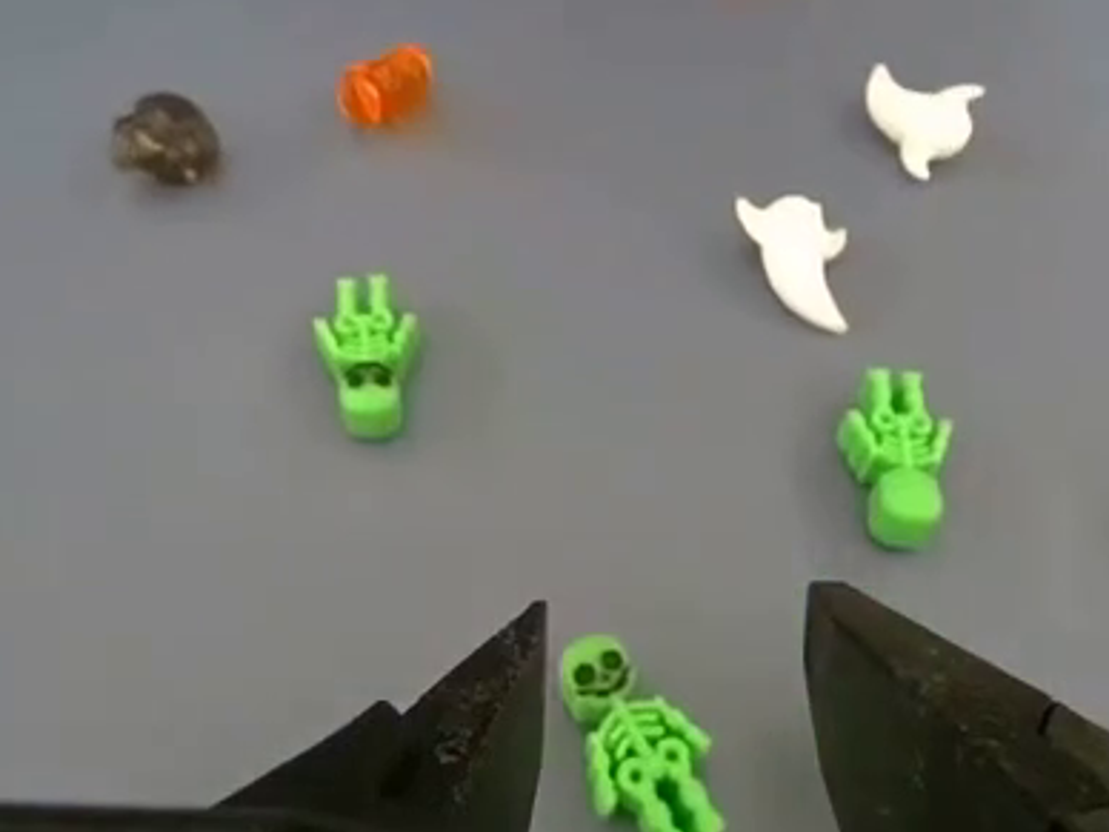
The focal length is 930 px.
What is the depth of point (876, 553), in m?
0.17
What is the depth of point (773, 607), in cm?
16.0
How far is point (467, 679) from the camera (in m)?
0.08
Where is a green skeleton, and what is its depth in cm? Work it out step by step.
Pixel: (650, 744)
Endpoints: (592, 790), (678, 710)
Size in the image = sqrt((678 - 592)^2 + (790 - 710)^2) = 117 px
Real size: about 1.7 cm
Depth = focal length * real size / size in the image = 930 * 1.7 / 117 = 13.5 cm
